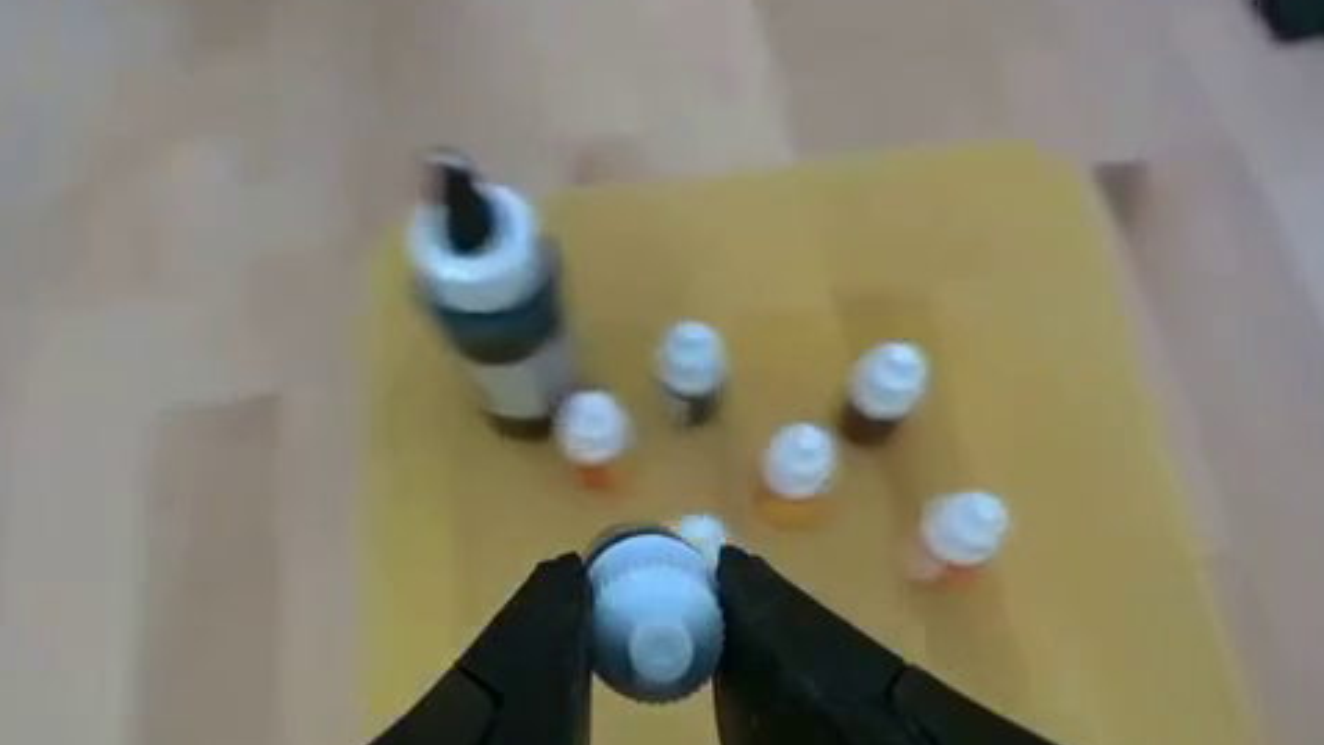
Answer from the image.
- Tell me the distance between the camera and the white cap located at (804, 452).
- 9.1 in
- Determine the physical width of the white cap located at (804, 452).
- 0.8 in
